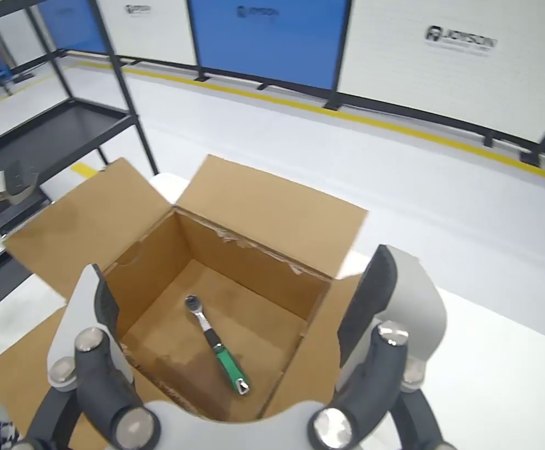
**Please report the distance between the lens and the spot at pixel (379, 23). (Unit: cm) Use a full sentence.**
The camera sees the spot at pixel (379, 23) at a depth of 184 cm.

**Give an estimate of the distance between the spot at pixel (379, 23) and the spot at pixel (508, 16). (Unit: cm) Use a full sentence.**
Taking depth into account, the spot at pixel (379, 23) and the spot at pixel (508, 16) are 74 cm apart.

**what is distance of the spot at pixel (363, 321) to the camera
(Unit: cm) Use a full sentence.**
Measured from the camera, the spot at pixel (363, 321) is 9 cm away.

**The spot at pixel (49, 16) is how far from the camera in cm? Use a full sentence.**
Along the camera's viewing axis, the spot at pixel (49, 16) is 283 cm out.

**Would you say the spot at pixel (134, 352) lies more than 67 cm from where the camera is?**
no

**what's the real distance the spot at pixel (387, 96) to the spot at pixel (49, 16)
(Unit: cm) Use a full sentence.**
Going straight from the spot at pixel (387, 96) to the spot at pixel (49, 16) covers 397 cm.

